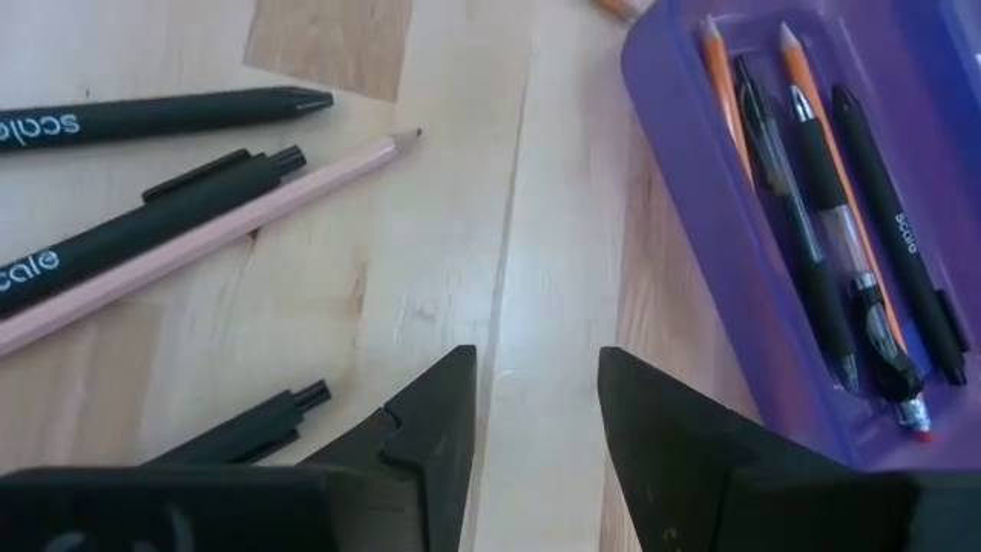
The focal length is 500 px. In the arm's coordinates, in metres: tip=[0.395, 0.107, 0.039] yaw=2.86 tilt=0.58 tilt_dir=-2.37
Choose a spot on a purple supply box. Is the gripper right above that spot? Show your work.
Purple supply box: at (894, 48)
Where the gripper would land: (474, 358)
Gap right in the picture ≈ 0.185 m
Gap up in the picture ≈ 0.135 m
Picture right, in the arm's axes = (cos(yaw), sin(yaw)) = (cos(2.86), sin(2.86)) = (-0.961, 0.278)
Picture up, in the arm's axes = (-sin(yaw), cos(yaw)) = (-0.278, -0.961)
Move = gap right × picture right + gap up × picture up = 0.185 × (-0.961, 0.278) + 0.135 × (-0.278, -0.961) = (-0.215, -0.078) m
Goal = tip + move = (0.395, 0.107) + (-0.215, -0.078) = (0.180, 0.029) m
Length of the move = √((-0.215)² + (-0.078)²) = 0.229 m
Lined up (within 0.02 m)? 0.229 ≥ 0.02, so no
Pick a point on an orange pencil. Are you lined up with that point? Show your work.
Orange pencil: at (713, 46)
Where the gripper would land: (474, 358)
Gap right in the picture ≈ 0.096 m
Gap up in the picture ≈ 0.124 m
Picture right, in the arm's axes = (cos(yaw), sin(yaw)) = (cos(2.86), sin(2.86)) = (-0.961, 0.278)
Picture up, in the arm's axes = (-sin(yaw), cos(yaw)) = (-0.278, -0.961)
Move = gap right × picture right + gap up × picture up = 0.096 × (-0.961, 0.278) + 0.124 × (-0.278, -0.961) = (-0.127, -0.092) m
Goal = tip + move = (0.395, 0.107) + (-0.127, -0.092) = (0.268, 0.015) m
Length of the move = √((-0.127)² + (-0.092)²) = 0.157 m
Lined up (within 0.02 m)? 0.157 ≥ 0.02, so no
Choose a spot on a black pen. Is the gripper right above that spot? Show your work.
Black pen: at (86, 123)
Where the gripper would land: (474, 358)
Gap right in the picture ≈ -0.107 m
Gap up in the picture ≈ 0.060 m
Picture right, in the arm's axes = (cos(yaw), sin(yaw)) = (cos(2.86), sin(2.86)) = (-0.961, 0.278)
Picture up, in the arm's axes = (-sin(yaw), cos(yaw)) = (-0.278, -0.961)
Move = gap right × picture right + gap up × picture up = -0.107 × (-0.961, 0.278) + 0.060 × (-0.278, -0.961) = (0.086, -0.087) m
Goal = tip + move = (0.395, 0.107) + (0.086, -0.087) = (0.481, 0.020) m
Length of the move = √(0.086² + (-0.087)²) = 0.122 m
Lined up (within 0.02 m)? 0.122 ≥ 0.02, so no
